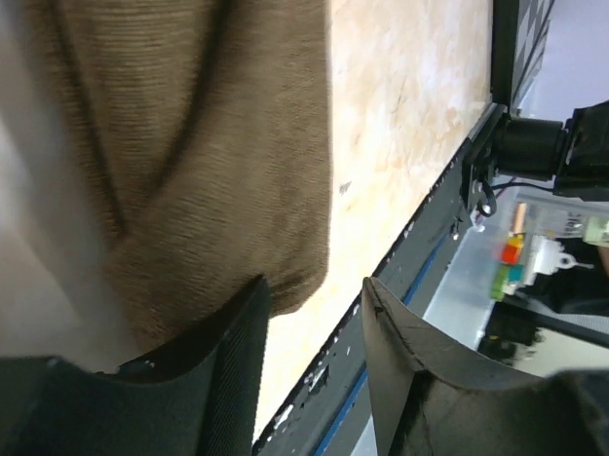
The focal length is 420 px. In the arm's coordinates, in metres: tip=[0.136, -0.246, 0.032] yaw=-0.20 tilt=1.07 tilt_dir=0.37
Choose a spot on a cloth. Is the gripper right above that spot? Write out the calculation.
Cloth: at (189, 83)
Going straight down, the gripper lands at: (299, 284)
Error right in the picture ≈ -0.041 m
Error up in the picture ≈ 0.069 m
Picture right, in the arm's axes = (cos(yaw), sin(yaw)) = (cos(-0.20), sin(-0.20)) = (0.980, -0.199)
Picture up, in the arm's axes = (-sin(yaw), cos(yaw)) = (0.199, 0.980)
Move = error right · picture right + error up · picture up = -0.041 · (0.980, -0.199) + 0.069 · (0.199, 0.980) = (-0.026, 0.076) m
Target = tip + move = (0.136, -0.246) + (-0.026, 0.076) = (0.110, -0.170) m
Distance to move = √((-0.026)² + 0.076²) = 0.080 m
Lined up (within 0.02 m)? 0.080 ≥ 0.02, so no
